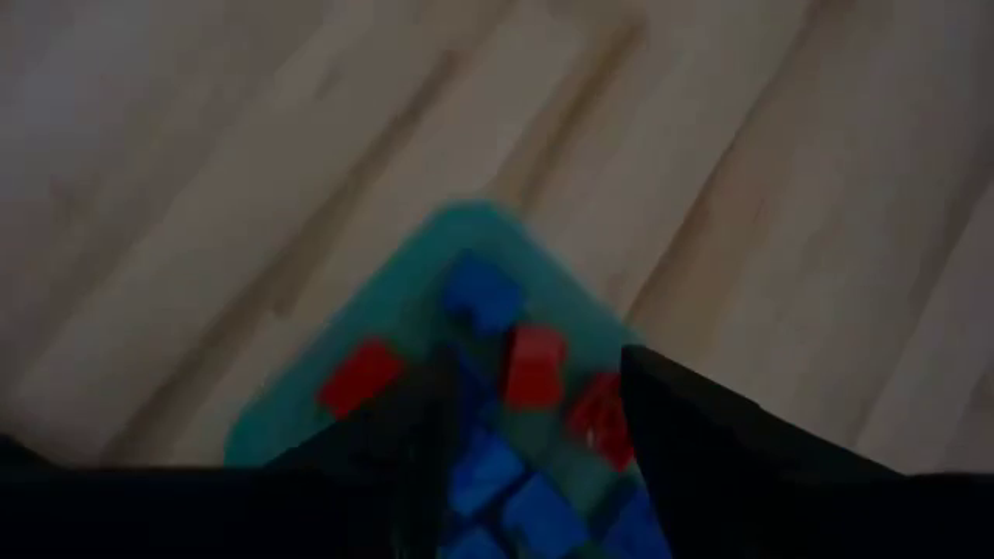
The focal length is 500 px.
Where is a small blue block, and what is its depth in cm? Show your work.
Location: (485, 295)
Edges: (449, 273), (515, 320)
Span in the image = sqrt((515 - 449)^2 + (320 - 273)^2) = 81 px
Actual span ≈ 3.3 cm
Depth = focal length * actual span / span in the image = 500 * 3.3 / 81 = 20.4 cm
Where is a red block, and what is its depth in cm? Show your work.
Location: (370, 367)
Edges: (329, 409), (388, 350)
Span in the image = sqrt((388 - 329)^2 + (409 - 350)^2) = 83 px
Actual span ≈ 3.3 cm
Depth = focal length * actual span / span in the image = 500 * 3.3 / 83 = 19.9 cm
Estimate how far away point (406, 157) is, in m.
0.241
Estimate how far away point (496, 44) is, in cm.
25.3
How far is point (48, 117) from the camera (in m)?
0.222
